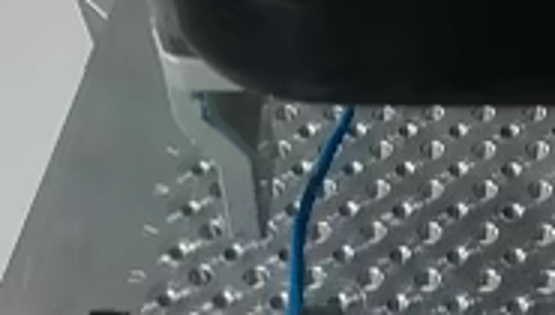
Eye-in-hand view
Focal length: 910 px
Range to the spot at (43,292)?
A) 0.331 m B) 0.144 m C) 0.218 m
A) 0.331 m

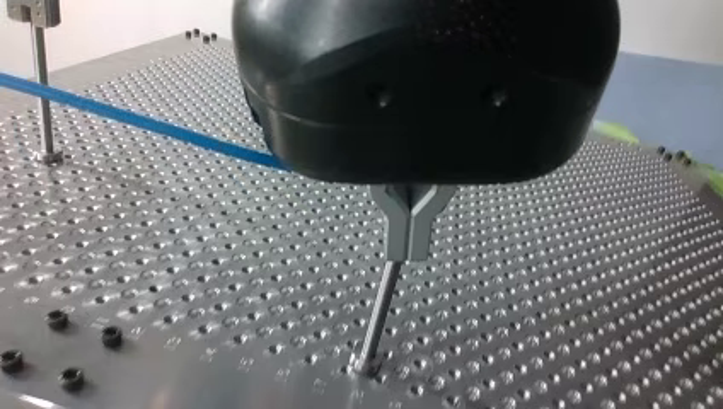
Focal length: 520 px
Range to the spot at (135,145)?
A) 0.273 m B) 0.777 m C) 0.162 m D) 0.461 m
D) 0.461 m

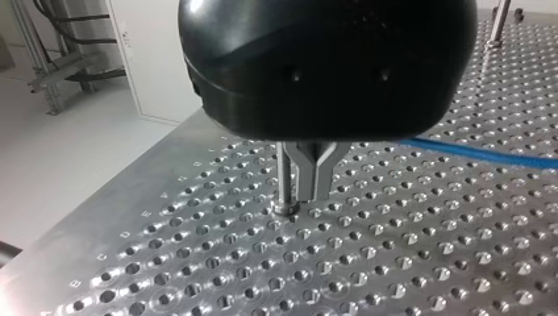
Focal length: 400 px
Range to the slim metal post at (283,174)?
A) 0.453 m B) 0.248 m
B) 0.248 m

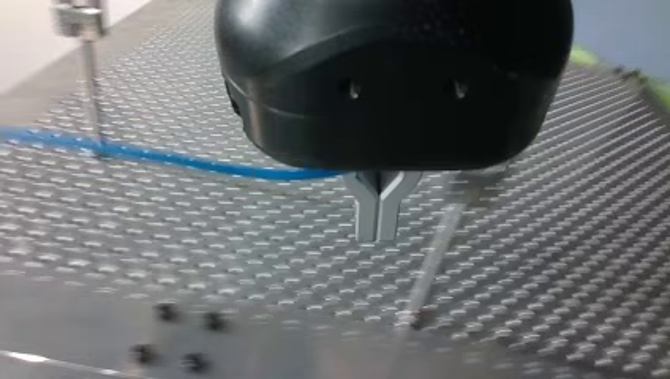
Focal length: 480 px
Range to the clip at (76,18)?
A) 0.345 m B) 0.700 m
A) 0.345 m

